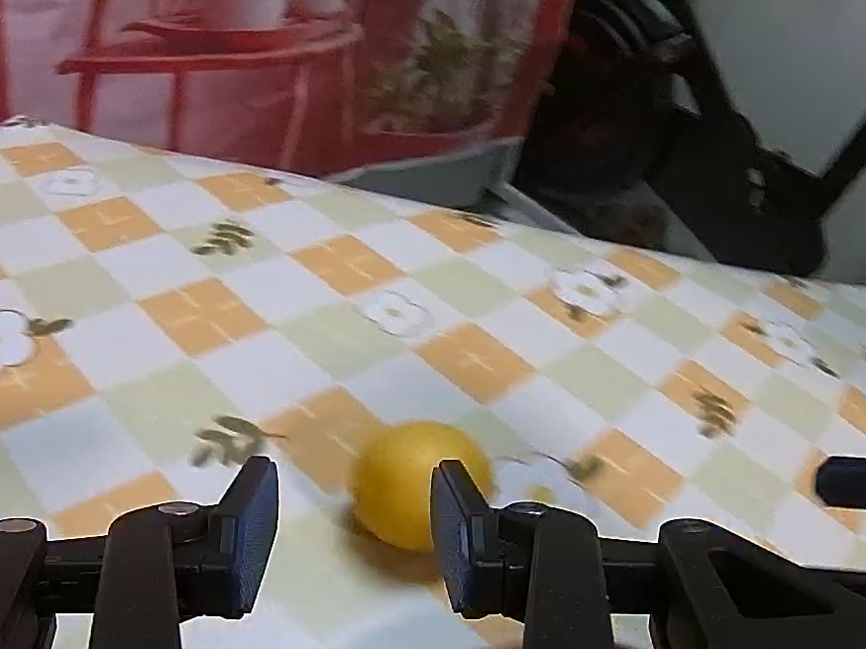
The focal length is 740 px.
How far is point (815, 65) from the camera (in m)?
1.254
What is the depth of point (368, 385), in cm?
38.7
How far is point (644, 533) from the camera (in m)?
0.333
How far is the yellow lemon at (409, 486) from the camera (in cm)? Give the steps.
Real span ≈ 5.6 cm
Endpoints: (366, 529), (464, 433)
Apparent span = √((464 - 366)² + (529 - 433)²) = 137 px
Depth = focal length · real span / apparent span = 740 · 5.6 / 137 = 30.2 cm
